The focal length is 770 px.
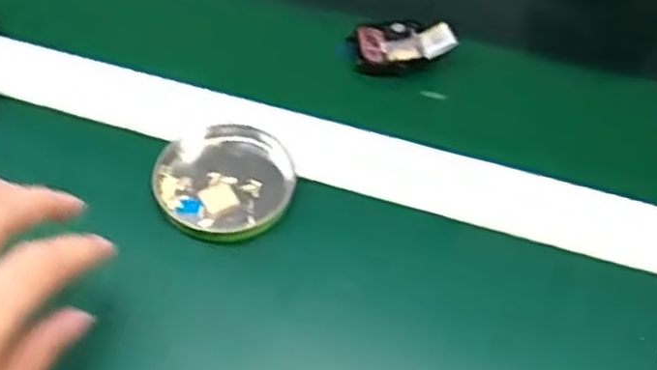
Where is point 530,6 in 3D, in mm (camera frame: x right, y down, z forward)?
(275, -243, 1053)

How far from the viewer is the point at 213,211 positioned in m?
0.362

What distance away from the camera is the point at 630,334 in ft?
1.067

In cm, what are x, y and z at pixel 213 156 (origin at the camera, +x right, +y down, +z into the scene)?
(-5.8, -1.4, 38.4)

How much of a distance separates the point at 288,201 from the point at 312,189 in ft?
0.041

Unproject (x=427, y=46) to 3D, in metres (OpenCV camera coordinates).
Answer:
(0.056, -0.078, 0.435)

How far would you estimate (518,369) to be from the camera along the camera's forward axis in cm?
32.1

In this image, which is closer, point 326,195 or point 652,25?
point 326,195

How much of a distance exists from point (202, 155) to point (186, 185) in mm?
19

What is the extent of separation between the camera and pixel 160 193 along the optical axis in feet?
1.209

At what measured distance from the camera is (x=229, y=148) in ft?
1.270

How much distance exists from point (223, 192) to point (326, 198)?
0.051m

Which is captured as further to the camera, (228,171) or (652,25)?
(652,25)

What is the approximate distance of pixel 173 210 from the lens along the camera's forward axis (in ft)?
1.200

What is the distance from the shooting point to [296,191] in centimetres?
36.7

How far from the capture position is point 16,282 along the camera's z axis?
0.253 meters

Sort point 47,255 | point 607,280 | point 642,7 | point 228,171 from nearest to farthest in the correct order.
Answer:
1. point 47,255
2. point 607,280
3. point 228,171
4. point 642,7

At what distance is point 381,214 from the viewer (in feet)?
1.172

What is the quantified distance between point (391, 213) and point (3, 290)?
175 millimetres

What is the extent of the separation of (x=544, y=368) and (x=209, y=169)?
181 mm

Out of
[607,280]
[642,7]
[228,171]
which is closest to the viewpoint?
[607,280]
